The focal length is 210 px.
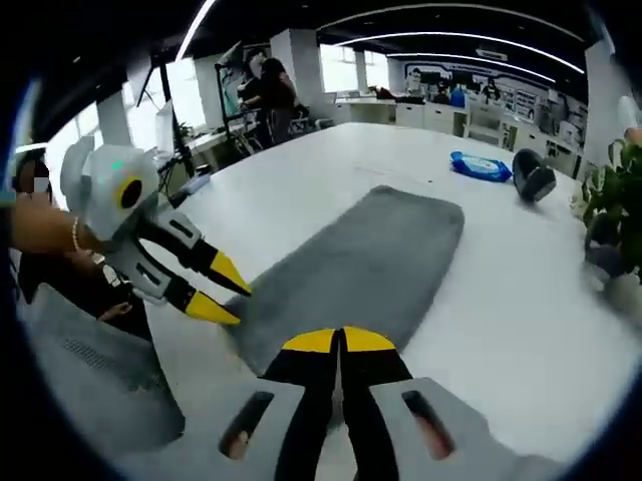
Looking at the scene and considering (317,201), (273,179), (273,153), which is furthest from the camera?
(273,153)

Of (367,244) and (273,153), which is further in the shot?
(273,153)

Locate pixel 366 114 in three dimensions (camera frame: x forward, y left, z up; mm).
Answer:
(3100, -571, 1971)

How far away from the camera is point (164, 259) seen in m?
0.327

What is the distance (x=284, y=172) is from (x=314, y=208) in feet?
0.784

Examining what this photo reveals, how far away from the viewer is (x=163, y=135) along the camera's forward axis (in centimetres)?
63.8

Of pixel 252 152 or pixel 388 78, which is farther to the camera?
pixel 388 78

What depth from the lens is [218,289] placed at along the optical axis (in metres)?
0.260

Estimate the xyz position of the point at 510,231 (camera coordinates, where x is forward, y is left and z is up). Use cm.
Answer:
(27.6, -31.2, 0.3)

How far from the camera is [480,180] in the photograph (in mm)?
428

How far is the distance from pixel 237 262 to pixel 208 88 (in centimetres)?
498.4

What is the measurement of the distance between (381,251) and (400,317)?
0.100 metres

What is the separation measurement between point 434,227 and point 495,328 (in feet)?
0.547

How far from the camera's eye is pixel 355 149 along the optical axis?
2.192 ft

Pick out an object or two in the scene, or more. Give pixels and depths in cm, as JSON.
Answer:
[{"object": "blue packet", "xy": [479, 166], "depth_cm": 44.1}, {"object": "towel", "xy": [366, 266], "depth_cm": 26.1}]

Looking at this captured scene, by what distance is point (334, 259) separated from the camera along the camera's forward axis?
0.918 feet

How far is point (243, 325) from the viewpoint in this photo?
8.32 inches

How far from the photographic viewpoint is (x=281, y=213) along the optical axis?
395 millimetres
